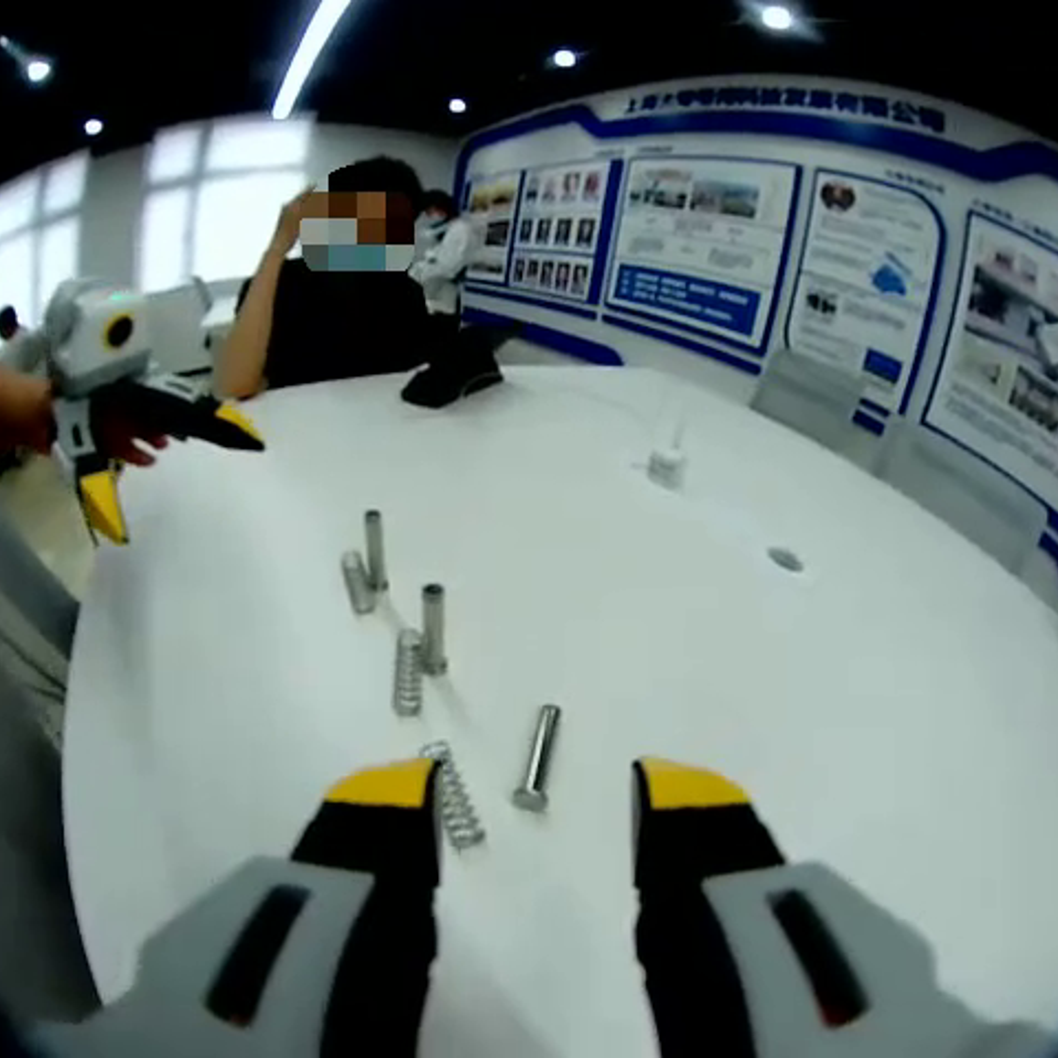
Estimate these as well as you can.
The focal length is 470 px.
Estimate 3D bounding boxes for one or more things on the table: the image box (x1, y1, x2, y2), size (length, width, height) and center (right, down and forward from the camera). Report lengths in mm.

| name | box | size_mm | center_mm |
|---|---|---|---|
| metal pin | [421, 584, 447, 674] | [13, 10, 56] | [-50, 56, 241] |

